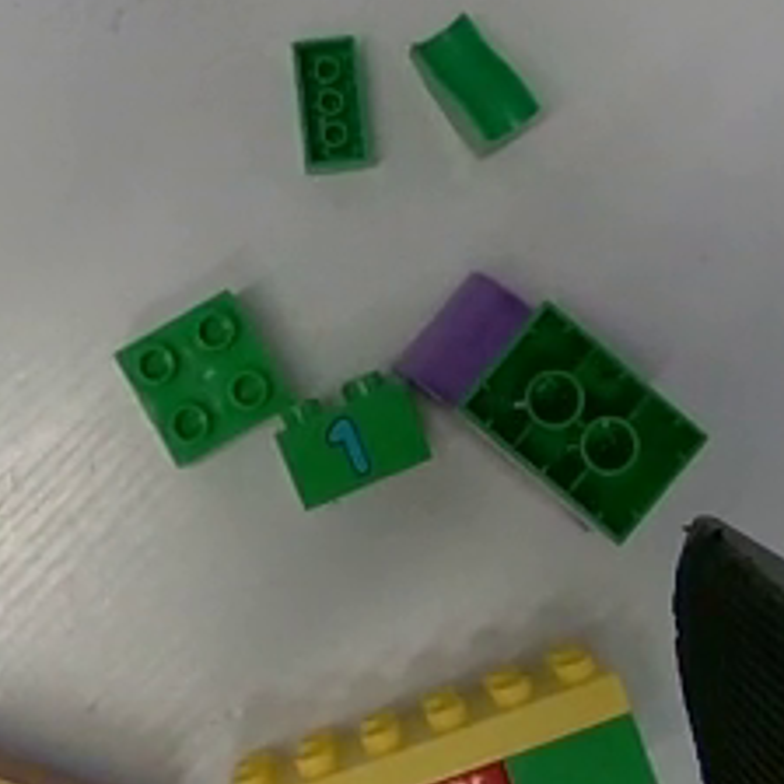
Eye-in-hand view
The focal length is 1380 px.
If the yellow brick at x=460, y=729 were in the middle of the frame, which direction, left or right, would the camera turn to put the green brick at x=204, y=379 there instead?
left

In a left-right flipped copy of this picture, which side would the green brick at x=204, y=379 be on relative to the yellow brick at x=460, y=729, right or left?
right

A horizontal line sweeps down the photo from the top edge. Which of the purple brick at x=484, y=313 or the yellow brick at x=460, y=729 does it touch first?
the purple brick

